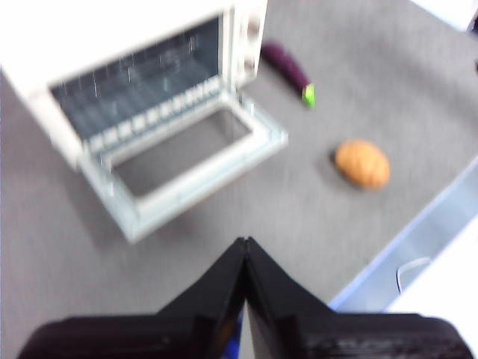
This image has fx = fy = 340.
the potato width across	97 mm
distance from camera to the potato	555 mm
